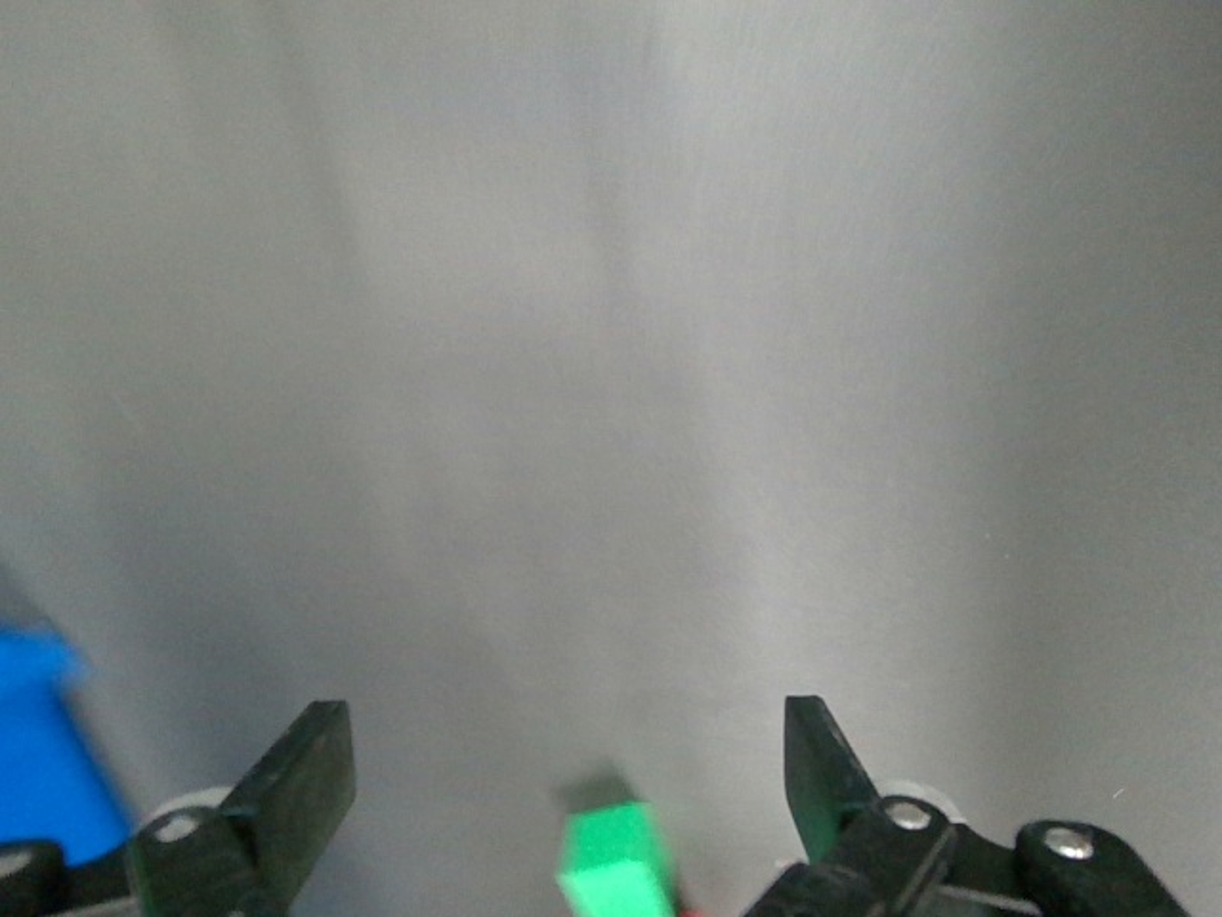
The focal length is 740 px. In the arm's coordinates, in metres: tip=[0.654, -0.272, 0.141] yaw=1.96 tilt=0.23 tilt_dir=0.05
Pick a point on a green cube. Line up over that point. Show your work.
Green cube: at (613, 874)
Spot straight below the gripper: (618, 512)
Gap right in the picture ≈ -0.002 m
Gap up in the picture ≈ -0.146 m
Picture right, in the arm's axes = (cos(yaw), sin(yaw)) = (cos(1.96), sin(1.96)) = (-0.379, 0.925)
Picture up, in the arm's axes = (-sin(yaw), cos(yaw)) = (-0.925, -0.379)
Move = gap right * picture right + gap up * picture up = -0.002 * (-0.379, 0.925) + (-0.146) * (-0.925, -0.379) = (0.136, 0.053) m
Target = tip + move = (0.654, -0.272) + (0.136, 0.053) = (0.790, -0.219) m
Distance to move = sqrt(0.136^2 + 0.053^2) = 0.146 m
Lined up to begin with (within 0.02 m)? 0.146 >= 0.02, so no
